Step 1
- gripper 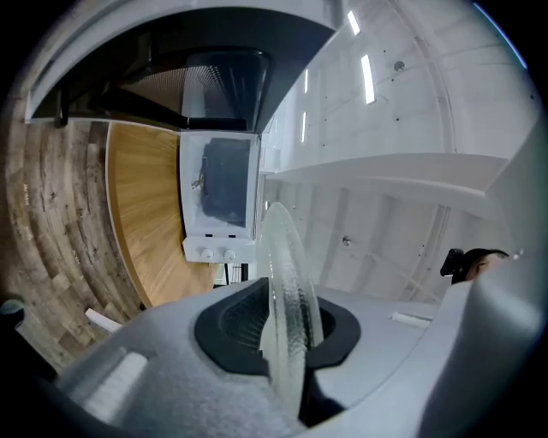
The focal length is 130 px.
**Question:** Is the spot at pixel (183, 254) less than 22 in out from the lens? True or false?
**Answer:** True.

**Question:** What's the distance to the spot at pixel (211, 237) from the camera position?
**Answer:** Approx. 16.2 in.

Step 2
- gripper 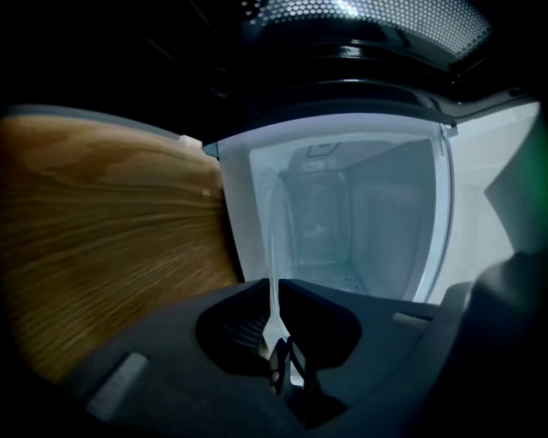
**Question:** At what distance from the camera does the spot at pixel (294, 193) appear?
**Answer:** Approx. 13.2 in.

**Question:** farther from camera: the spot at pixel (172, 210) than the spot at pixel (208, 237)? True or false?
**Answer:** False.

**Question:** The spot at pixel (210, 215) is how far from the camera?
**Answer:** Approx. 4.2 in.

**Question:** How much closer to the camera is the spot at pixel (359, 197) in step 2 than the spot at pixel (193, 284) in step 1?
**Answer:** 6.7 in.

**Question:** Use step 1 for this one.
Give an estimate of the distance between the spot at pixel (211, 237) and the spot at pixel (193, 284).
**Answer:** Approx. 9.7 in.

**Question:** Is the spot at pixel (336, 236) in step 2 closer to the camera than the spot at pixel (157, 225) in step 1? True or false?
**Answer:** False.

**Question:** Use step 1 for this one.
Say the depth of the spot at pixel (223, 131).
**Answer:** Approx. 12.1 in.

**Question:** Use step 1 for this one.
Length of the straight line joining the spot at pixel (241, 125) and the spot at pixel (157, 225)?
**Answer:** Approx. 12.7 in.

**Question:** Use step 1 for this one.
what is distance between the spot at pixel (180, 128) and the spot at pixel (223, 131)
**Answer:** Approx. 4.6 in.

